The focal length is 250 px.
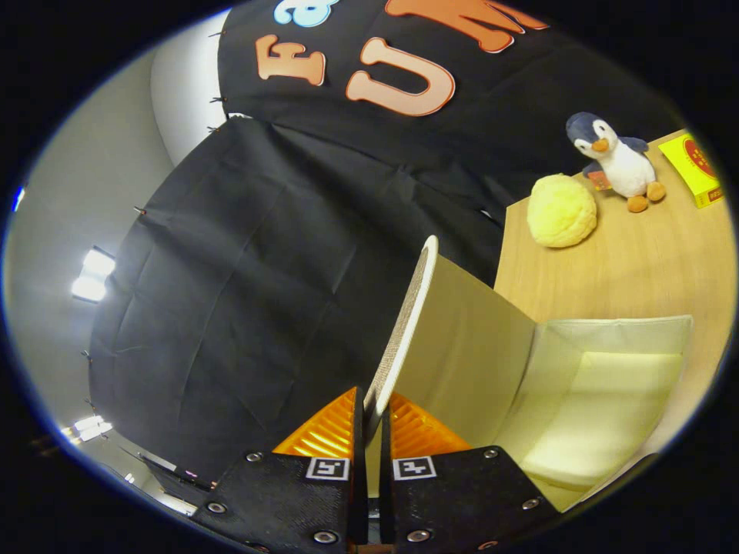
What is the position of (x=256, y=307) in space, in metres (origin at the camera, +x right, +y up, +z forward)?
(-0.389, -0.117, 0.807)

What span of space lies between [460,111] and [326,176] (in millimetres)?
591

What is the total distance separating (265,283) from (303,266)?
6.04 inches

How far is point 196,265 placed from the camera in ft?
2.598

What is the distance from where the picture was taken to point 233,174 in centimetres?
90.3

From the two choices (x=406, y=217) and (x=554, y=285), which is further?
(x=406, y=217)

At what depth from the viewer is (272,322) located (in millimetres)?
805

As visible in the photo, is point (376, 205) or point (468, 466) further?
point (376, 205)

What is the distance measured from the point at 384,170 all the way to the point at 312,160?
1.013 ft

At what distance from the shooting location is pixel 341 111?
2.431 feet

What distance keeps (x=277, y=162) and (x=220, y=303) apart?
68.7cm

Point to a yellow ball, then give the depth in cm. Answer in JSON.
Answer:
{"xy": [561, 210], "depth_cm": 35.6}

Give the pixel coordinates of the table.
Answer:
(640, 269)

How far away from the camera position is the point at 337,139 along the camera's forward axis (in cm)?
92.6

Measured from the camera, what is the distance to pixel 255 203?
89.5 centimetres

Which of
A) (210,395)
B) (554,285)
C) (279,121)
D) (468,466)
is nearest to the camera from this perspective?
(468,466)

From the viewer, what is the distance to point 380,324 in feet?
2.872

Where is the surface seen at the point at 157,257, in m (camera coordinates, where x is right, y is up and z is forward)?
(-0.849, 0.103, 0.747)

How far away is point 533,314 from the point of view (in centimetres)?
45.6

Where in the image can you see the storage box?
[601, 400]

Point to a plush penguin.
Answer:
[616,160]
